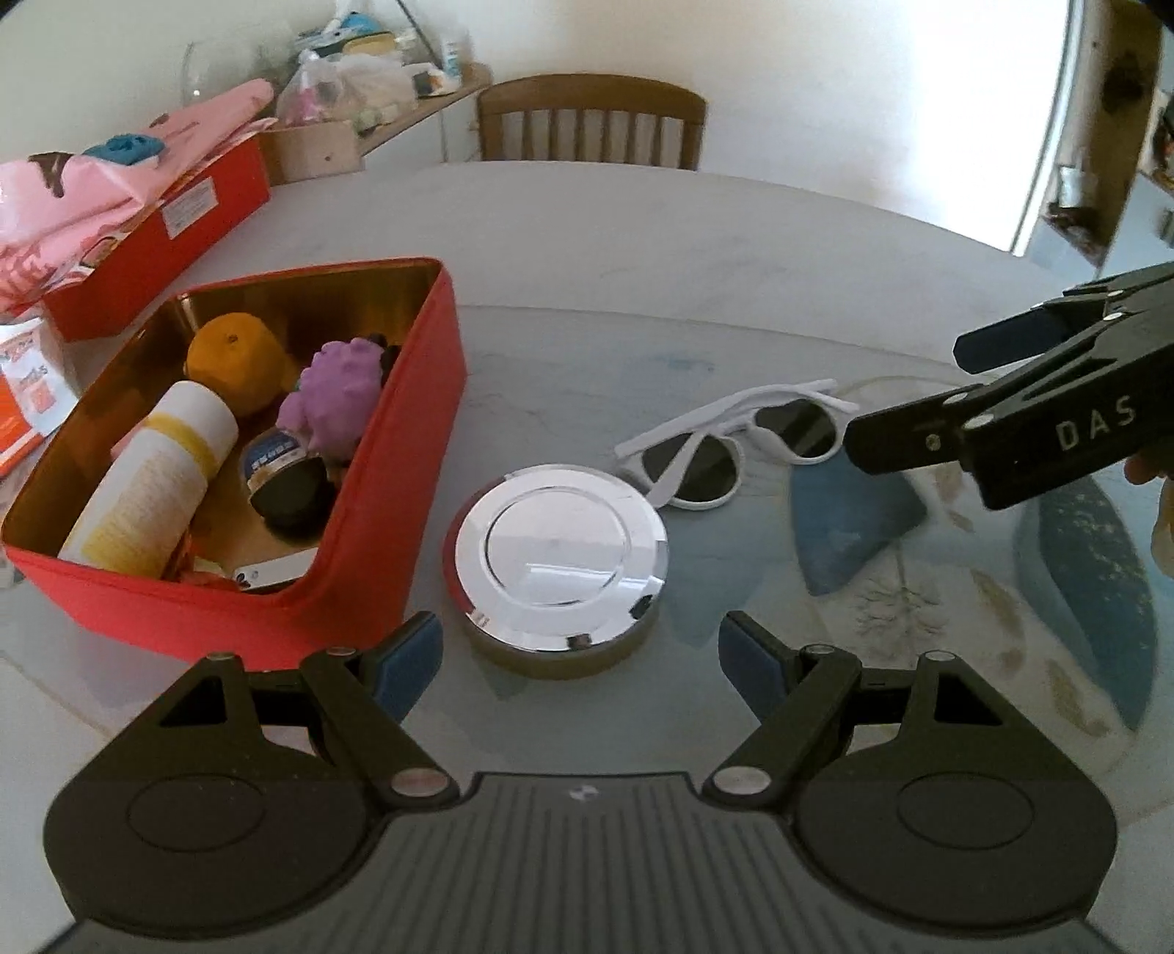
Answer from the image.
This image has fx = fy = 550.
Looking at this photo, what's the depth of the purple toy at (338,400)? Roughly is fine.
19 centimeters.
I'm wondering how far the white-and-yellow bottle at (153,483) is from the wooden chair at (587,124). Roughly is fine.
108 centimeters.
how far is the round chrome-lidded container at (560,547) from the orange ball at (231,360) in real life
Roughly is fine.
17 centimeters.
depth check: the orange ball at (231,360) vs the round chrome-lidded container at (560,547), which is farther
The orange ball.
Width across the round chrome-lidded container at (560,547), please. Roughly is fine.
7 centimeters.
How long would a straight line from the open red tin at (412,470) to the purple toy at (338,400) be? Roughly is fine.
4 centimeters.
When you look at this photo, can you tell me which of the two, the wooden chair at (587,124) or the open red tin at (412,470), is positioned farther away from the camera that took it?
The wooden chair.
